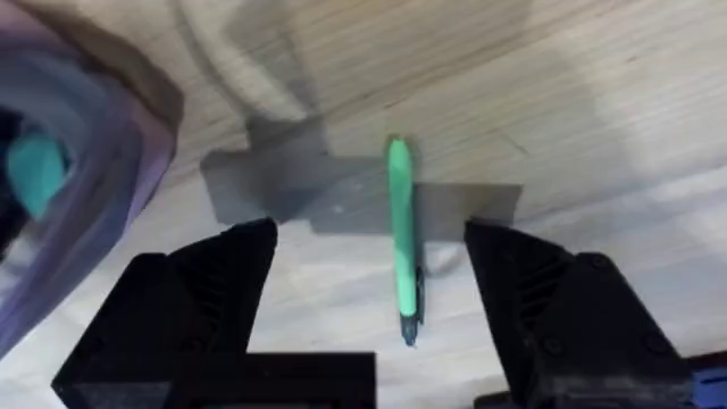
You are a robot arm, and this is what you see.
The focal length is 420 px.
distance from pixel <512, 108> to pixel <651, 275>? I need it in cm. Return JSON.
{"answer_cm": 13.7}
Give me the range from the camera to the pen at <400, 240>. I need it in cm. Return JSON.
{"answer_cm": 20.7}
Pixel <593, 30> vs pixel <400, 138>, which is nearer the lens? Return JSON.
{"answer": "pixel <593, 30>"}
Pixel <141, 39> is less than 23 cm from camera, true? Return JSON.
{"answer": true}
